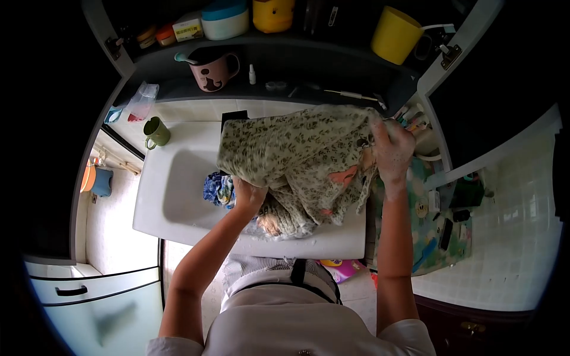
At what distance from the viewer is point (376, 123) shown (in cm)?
21.6

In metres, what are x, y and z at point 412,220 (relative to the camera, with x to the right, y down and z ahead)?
(0.529, 0.190, 0.644)

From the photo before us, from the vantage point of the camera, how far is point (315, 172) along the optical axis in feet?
1.052

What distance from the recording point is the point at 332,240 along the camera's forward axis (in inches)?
22.59

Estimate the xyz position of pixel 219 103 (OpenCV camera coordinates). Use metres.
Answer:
(-0.240, -0.247, 0.550)

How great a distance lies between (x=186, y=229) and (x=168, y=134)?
39.1cm

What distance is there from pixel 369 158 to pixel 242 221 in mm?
241

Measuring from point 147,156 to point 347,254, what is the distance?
86.6 cm

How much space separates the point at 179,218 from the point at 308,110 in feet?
1.971

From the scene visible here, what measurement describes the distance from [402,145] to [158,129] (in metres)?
0.735

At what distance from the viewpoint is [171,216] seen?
0.557m

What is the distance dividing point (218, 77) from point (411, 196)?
2.726 ft

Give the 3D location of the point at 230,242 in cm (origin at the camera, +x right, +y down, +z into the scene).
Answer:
(-11.1, 12.3, 31.0)

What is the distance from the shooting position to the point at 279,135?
230 mm

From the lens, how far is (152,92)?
36.3cm

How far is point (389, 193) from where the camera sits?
26.8cm

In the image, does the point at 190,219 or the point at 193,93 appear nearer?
the point at 193,93

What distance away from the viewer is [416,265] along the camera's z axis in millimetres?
584

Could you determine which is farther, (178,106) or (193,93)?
(178,106)

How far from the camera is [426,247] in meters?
0.607
